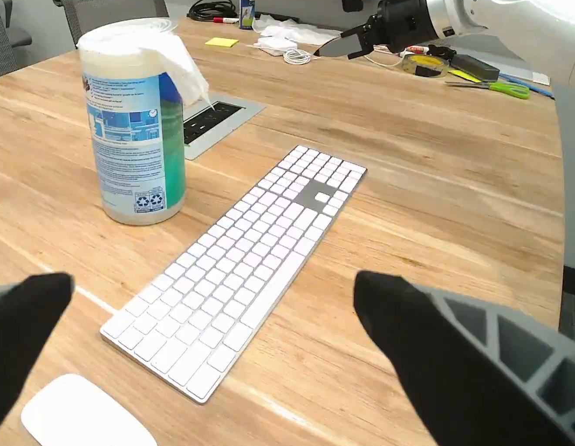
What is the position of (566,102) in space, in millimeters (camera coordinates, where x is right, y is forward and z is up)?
(838, 1239, 341)

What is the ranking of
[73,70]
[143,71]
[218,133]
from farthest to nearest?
[73,70] → [218,133] → [143,71]

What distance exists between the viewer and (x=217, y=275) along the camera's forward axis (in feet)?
1.418

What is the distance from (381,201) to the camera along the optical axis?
579 millimetres

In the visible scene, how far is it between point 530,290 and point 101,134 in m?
0.486

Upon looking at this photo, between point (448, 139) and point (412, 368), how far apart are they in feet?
2.362

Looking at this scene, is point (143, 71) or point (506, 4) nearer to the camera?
point (143, 71)

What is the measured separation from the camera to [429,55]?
3.547ft

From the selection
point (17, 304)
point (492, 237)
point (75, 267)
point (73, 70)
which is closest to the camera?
point (17, 304)

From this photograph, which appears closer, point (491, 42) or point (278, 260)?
point (278, 260)

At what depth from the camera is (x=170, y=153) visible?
1.481 ft

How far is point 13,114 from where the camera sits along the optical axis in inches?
27.17

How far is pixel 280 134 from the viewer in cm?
70.7

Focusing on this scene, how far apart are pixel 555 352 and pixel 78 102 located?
84.6 centimetres

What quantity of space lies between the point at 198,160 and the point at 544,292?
46.3cm

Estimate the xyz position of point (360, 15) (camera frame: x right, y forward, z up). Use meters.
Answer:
(0.256, 1.352, 0.672)

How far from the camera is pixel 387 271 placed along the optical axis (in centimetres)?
47.7

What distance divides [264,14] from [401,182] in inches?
43.22

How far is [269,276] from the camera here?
44.2 centimetres

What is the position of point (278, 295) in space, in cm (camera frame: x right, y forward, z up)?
(-0.6, 42.7, -7.2)

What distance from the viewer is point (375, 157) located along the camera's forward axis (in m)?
0.670

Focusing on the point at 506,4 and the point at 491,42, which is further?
the point at 491,42

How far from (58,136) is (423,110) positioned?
68.5 centimetres
